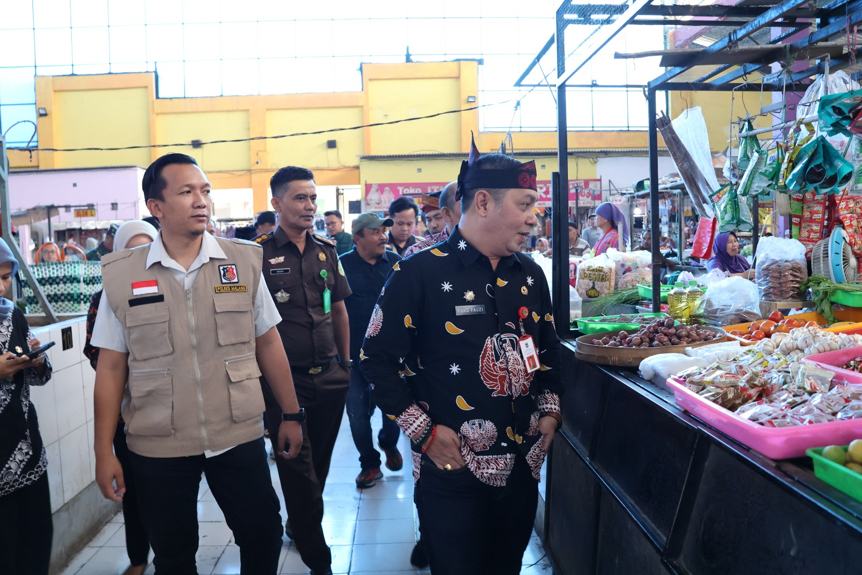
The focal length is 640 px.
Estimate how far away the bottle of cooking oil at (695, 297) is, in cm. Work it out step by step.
Edges: (696, 281), (685, 317)
Real span ≈ 20.3 cm
Apparent span = √((696 − 685)² + (317 − 281)²) = 38 px
Depth = focal length × real span / apparent span = 640 × 20.3 / 38 = 341.9 cm
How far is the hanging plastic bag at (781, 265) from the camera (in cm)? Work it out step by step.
Edges: (780, 237), (780, 301)
Real span ≈ 31.7 cm
Apparent span = 301 − 237 = 64 px
Depth = focal length × real span / apparent span = 640 × 31.7 / 64 = 317.0 cm
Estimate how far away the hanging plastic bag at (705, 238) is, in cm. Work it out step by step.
Edges: (708, 218), (700, 258)
Real span ≈ 31.2 cm
Apparent span = √((708 − 700)² + (258 − 218)²) = 41 px
Depth = focal length × real span / apparent span = 640 × 31.2 / 41 = 487.0 cm
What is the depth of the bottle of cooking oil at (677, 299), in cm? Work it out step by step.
Edges: (678, 281), (676, 319)
Real span ≈ 20.7 cm
Apparent span = √((678 − 676)² + (319 − 281)²) = 38 px
Depth = focal length × real span / apparent span = 640 × 20.7 / 38 = 348.6 cm
